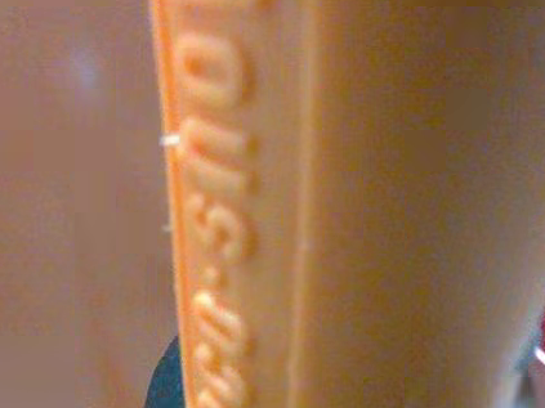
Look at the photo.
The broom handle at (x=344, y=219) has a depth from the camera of 4.8 centimetres.
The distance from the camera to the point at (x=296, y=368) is 5.6 centimetres.
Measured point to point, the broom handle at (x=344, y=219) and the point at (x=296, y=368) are 1.9 centimetres apart.
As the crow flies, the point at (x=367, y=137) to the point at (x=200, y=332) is 3.2 centimetres.
